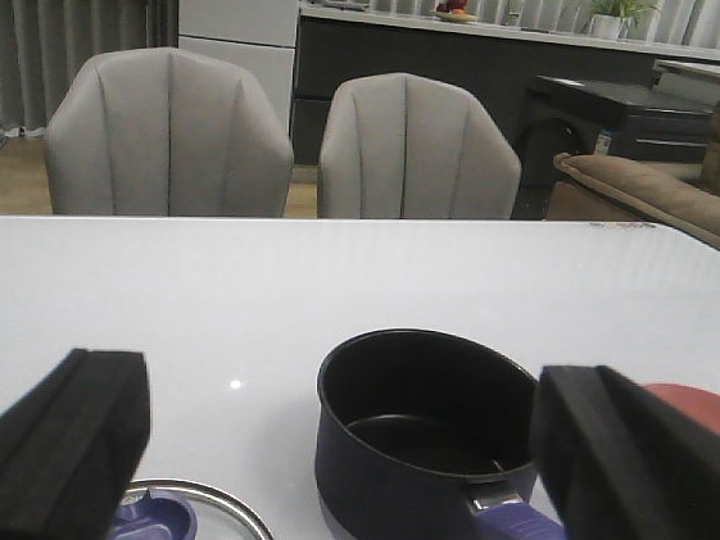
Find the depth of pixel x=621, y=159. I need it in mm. Around 1827 mm.
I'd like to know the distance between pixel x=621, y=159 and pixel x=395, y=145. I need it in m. Around 0.781 m.
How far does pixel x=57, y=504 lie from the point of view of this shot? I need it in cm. Around 7.1 cm.
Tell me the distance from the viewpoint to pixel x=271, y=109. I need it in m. Around 1.323 m.
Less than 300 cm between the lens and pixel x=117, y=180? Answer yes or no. Yes.
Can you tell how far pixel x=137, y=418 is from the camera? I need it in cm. Around 9.5 cm.
